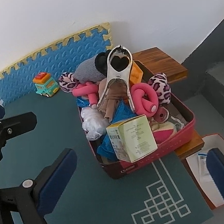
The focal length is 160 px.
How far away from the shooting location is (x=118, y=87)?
0.262m

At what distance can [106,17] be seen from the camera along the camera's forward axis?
530mm

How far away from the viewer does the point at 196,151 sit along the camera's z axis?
0.894 ft

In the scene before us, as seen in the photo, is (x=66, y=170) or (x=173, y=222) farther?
(x=173, y=222)

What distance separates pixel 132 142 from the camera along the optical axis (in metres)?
0.192

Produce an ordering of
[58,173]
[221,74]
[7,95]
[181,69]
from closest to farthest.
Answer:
[58,173] < [181,69] < [7,95] < [221,74]

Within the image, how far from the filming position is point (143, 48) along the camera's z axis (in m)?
0.643

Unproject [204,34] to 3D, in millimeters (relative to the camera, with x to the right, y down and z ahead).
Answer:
(458, -400, 636)

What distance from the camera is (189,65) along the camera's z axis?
0.747 m

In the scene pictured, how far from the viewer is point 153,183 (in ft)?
0.770

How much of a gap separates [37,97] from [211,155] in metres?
0.567

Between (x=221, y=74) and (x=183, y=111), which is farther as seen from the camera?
(x=221, y=74)

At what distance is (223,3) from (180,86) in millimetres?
555

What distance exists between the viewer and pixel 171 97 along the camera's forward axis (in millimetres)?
291

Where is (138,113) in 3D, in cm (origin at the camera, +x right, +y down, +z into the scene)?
(4.1, 0.3, 23.8)

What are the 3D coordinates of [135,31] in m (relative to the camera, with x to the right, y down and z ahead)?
(0.085, -0.332, 0.586)

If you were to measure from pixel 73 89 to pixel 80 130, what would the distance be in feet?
0.326

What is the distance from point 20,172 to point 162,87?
1.241 feet

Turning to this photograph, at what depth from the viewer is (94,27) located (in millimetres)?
518

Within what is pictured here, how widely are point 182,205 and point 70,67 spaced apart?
0.581 m

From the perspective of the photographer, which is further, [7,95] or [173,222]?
[7,95]

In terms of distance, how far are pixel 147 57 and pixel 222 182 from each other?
1.683ft

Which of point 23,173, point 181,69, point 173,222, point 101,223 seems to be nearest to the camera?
point 173,222
